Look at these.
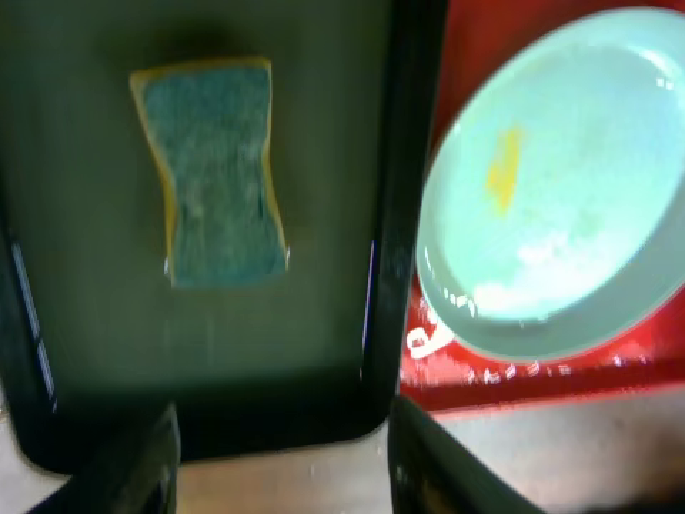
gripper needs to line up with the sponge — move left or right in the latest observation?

Left

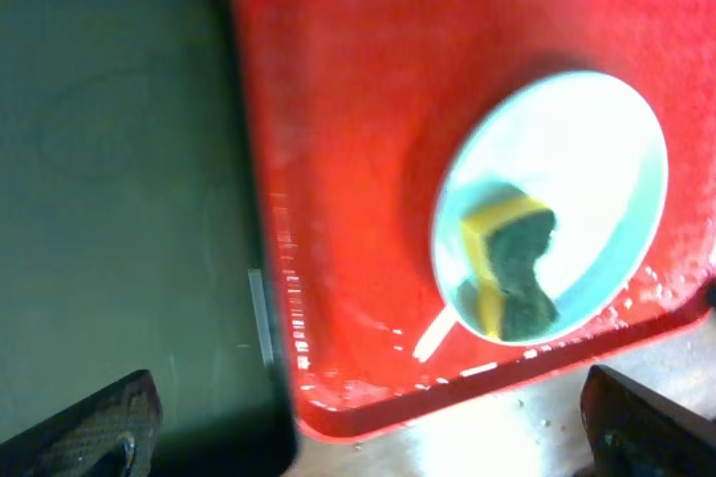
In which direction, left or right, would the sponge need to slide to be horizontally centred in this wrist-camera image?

Left

